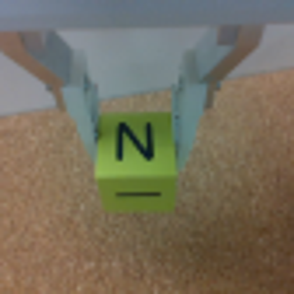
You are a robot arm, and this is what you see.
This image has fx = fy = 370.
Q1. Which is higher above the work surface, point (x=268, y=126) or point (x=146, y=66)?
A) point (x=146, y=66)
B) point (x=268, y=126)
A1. A

